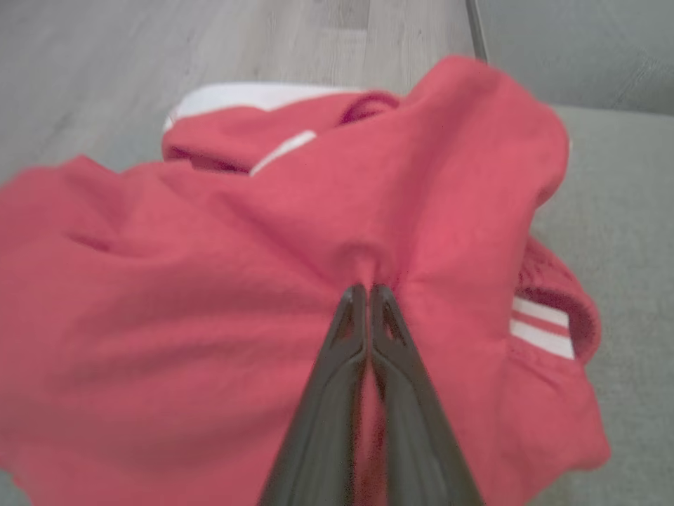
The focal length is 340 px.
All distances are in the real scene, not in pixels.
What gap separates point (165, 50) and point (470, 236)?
108.6 cm

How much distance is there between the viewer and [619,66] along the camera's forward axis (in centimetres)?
33.6

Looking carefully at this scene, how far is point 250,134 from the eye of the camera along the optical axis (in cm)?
16.4

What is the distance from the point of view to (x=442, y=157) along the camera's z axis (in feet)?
0.390

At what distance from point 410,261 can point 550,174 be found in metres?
0.055

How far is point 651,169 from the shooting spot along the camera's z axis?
19.1 centimetres

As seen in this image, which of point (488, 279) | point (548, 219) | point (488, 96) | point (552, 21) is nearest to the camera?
point (488, 279)

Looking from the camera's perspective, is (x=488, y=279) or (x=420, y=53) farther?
(x=420, y=53)

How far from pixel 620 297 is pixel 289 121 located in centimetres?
17.5

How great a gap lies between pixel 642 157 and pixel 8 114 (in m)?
1.182

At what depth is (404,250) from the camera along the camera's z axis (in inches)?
4.30

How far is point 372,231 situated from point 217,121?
11.2 cm

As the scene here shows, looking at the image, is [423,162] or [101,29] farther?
[101,29]

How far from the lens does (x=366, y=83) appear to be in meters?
0.834

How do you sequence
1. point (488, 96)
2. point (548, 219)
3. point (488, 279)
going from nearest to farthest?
1. point (488, 279)
2. point (488, 96)
3. point (548, 219)

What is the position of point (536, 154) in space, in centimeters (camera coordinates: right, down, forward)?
(6.8, -3.4, 11.3)

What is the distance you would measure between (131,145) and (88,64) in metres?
0.967

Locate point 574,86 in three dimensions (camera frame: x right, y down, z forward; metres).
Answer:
(0.274, -0.193, 0.374)

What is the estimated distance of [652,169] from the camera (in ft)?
0.627

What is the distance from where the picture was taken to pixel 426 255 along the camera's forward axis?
0.350 feet

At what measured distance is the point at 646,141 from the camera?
20.7 centimetres

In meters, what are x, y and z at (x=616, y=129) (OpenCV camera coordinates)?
(0.190, -0.085, 0.216)

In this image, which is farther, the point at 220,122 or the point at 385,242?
the point at 220,122
